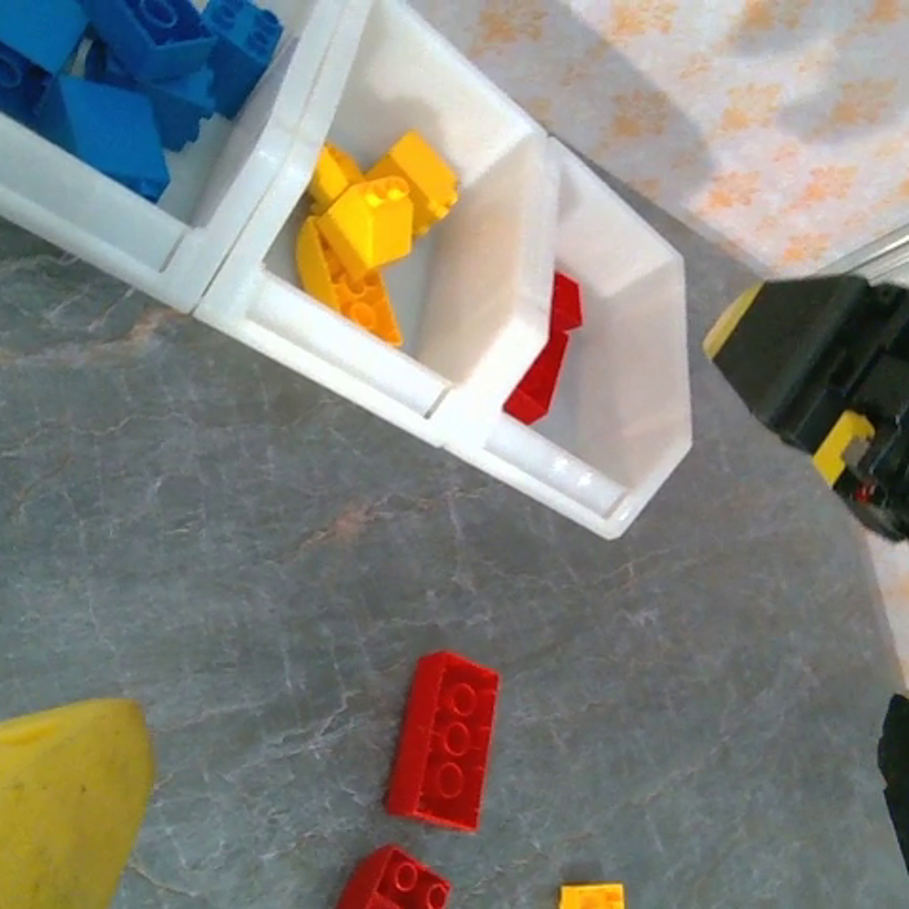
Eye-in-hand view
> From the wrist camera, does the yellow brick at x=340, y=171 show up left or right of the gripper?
Left.
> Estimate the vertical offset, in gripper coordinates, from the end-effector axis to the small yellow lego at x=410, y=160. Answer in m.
Up: 0.043 metres.
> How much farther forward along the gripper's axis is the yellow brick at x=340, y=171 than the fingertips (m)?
0.284 metres.
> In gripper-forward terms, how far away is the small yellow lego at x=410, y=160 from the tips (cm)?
34.3 centimetres.
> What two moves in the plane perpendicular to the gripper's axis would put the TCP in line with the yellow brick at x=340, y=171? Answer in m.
Left: 0.077 metres / up: 0.042 metres.
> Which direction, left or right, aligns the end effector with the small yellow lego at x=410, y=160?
Left.
